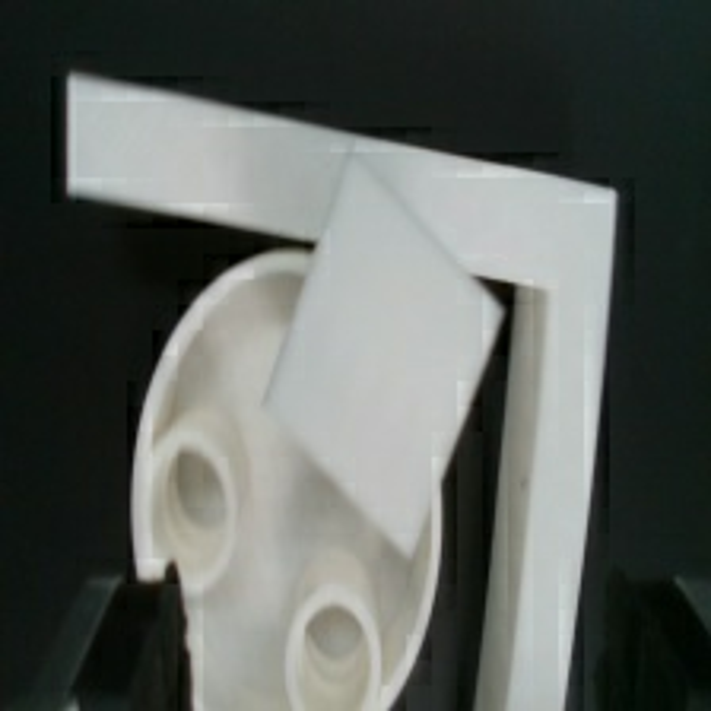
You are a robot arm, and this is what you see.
Operator: Please tell me the depth of the seat at 230,414 as seen from the camera.
Robot: 18.1 cm.
Operator: Tell me which of the point at 261,166 and the leg at 382,344 is more distant from the lens.
Robot: The point at 261,166.
Operator: What distance is the point at 693,176 from the camera at?
Robot: 19.2 cm.
Operator: Is it the case that the point at 398,404 lies farther from the camera than the point at 639,185?
Robot: No.
Operator: the depth at the point at 544,353?
Robot: 16.4 cm.
Operator: If I drew a straight line from the point at 693,176 to the point at 261,166, how long would it be?
Robot: 16.3 cm.
